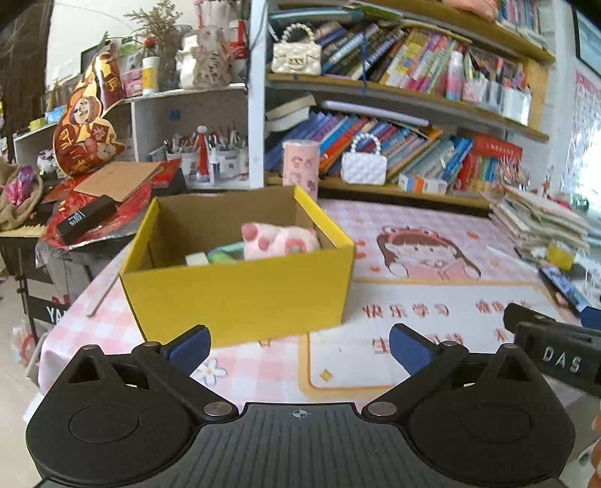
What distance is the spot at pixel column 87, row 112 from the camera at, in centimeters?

58.9 centimeters

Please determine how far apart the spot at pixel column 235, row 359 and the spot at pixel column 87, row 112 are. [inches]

34.4 inches

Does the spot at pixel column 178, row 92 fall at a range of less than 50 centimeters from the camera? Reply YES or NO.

NO

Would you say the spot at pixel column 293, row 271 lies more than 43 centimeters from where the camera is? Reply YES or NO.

NO

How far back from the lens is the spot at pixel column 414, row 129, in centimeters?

73.1 centimeters

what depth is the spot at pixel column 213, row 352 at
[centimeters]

30.7 centimeters

